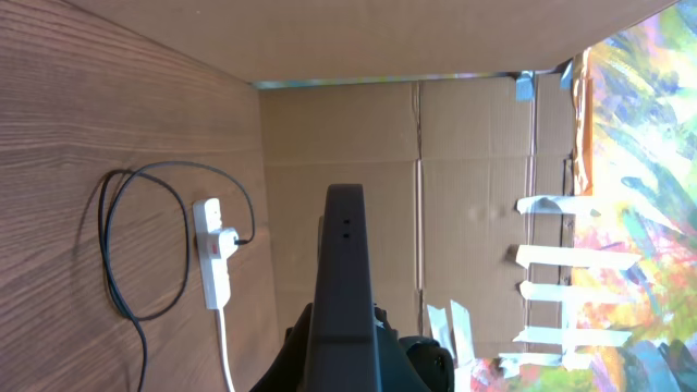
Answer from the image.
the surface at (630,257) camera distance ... 38.4 inches
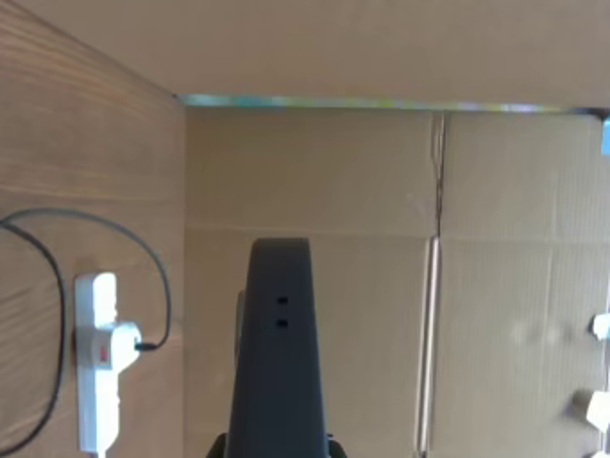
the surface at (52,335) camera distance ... 23.1 inches
